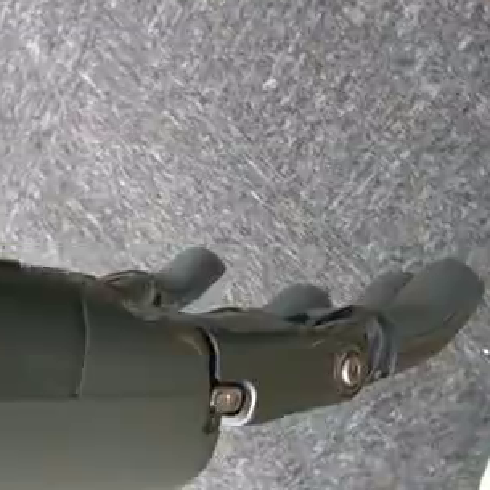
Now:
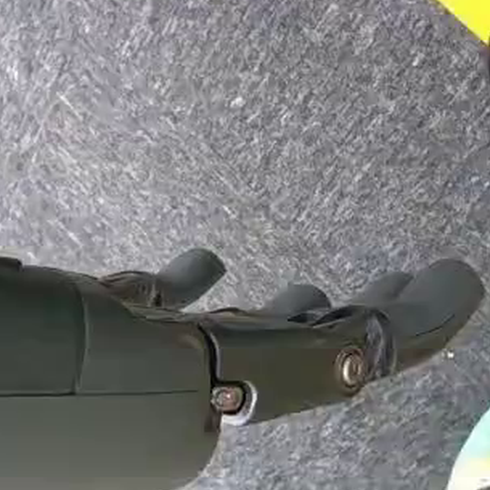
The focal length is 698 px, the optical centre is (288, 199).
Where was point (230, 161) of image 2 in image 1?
[260, 145]
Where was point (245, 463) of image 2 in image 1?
[265, 453]
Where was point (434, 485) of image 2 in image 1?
[464, 484]
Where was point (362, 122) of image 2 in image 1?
[402, 108]
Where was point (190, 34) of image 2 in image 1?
[221, 12]
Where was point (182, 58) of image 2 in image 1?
[212, 37]
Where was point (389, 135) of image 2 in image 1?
[431, 122]
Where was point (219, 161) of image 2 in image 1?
[248, 145]
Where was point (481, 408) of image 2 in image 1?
out of view
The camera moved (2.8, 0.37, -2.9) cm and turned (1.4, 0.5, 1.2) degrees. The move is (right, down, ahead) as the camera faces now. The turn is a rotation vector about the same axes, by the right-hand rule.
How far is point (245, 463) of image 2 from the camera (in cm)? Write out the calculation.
Same point in image 1: (265, 453)
Lens distortion: small
Without the rotation = (265, 453) rotated by (-1.4, -0.5, -1.2) degrees = (264, 473)
Shift in x = 264 - 245 = 19 px
Pixels from centre = 264 - 288 = -24 px
Depth = (focal length * move right - pixels from centre * move ahead) / shift = (698 * 2.8 - (-24) * (-2.9)) / 19 = (1954.4 - 69.6) / 19 = 1884.8 / 19 = 99.2 cm
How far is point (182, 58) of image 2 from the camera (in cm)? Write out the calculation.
Same point in image 1: (212, 37)
Lens distortion: small
Without the rotation = (212, 37) rotated by (-1.4, -0.5, -1.2) degrees = (203, 56)
Shift in x = 203 - 182 = 21 px
Pixels from centre = 203 - 288 = -85 px
Depth = (focal length * move right - pixels from centre * move ahead) / shift = (698 * 2.8 - (-85) * (-2.9)) / 21 = (1954.4 - 246.5) / 21 = 1707.9 / 21 = 81.3 cm
